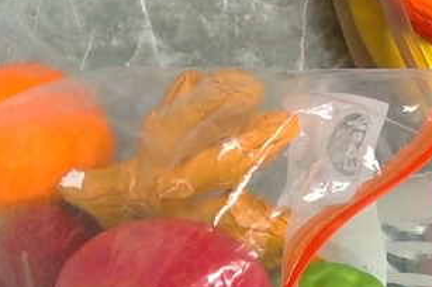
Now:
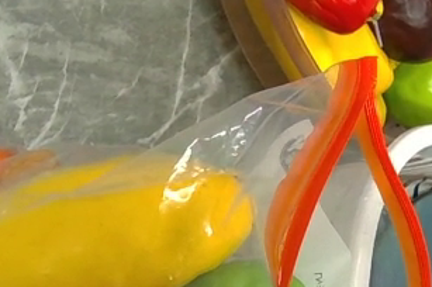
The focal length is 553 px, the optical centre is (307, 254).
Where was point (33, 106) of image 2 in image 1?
hidden
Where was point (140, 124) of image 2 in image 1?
hidden
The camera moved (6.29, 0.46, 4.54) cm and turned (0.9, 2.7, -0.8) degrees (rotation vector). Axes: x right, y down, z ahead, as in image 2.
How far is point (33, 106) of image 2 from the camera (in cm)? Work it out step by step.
Match in image 1: hidden, so can't triangulate
Estimated depth ≈ 31.7 cm
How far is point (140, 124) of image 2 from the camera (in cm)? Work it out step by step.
Match in image 1: hidden, so can't triangulate
Estimated depth ≈ 36.7 cm
